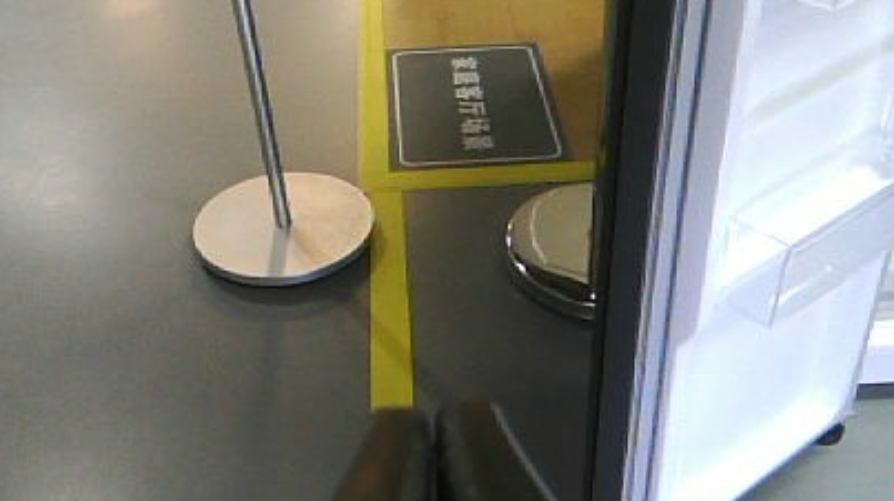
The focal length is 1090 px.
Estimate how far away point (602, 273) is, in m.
0.923
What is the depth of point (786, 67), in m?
0.819
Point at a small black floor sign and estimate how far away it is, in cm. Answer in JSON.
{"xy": [475, 107], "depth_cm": 198.8}
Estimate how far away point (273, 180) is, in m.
1.601
